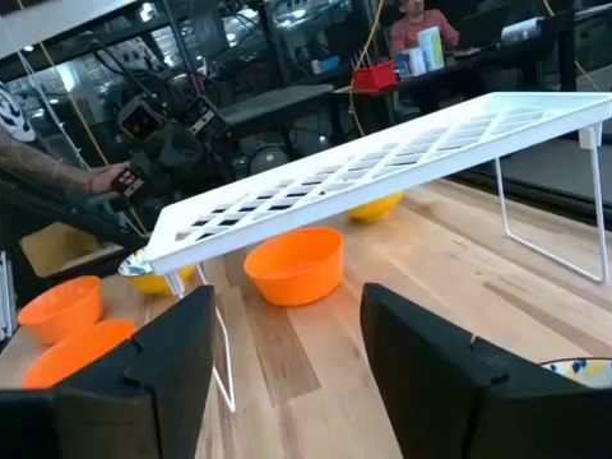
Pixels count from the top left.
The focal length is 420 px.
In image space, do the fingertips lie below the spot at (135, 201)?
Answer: yes
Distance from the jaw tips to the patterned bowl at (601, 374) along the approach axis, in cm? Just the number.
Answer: 7.8
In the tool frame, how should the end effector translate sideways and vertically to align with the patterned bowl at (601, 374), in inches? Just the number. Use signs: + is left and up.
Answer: [-6.7, -3.5]
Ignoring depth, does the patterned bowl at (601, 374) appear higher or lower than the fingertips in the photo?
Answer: lower
